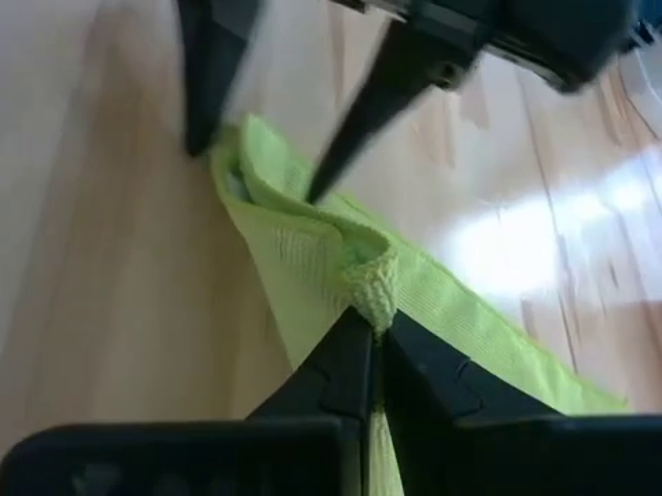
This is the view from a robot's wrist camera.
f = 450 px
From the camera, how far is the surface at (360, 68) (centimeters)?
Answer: It's about 27.3cm away.
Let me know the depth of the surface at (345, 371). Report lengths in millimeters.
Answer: 71mm, roughly.
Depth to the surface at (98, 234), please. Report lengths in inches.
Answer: 6.2in or so.
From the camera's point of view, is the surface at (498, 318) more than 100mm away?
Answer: yes
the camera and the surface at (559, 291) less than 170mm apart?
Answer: no
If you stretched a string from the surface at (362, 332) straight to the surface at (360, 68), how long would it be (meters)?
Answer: Around 0.224m, point to point.
